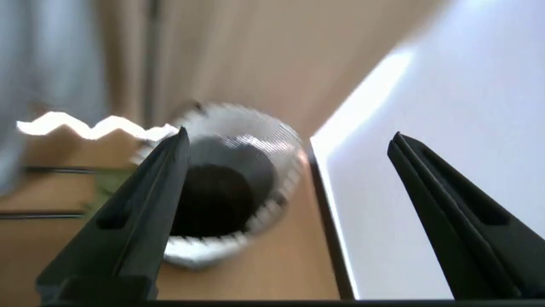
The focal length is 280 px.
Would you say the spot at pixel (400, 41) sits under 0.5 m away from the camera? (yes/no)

no

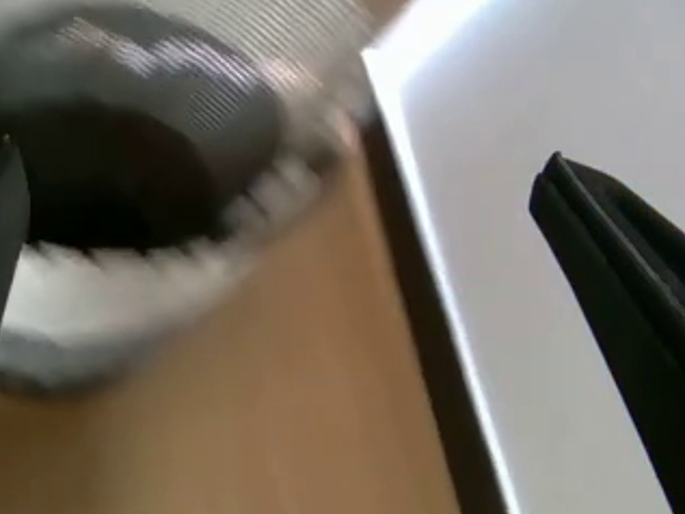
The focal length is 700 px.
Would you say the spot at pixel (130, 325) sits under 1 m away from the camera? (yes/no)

yes

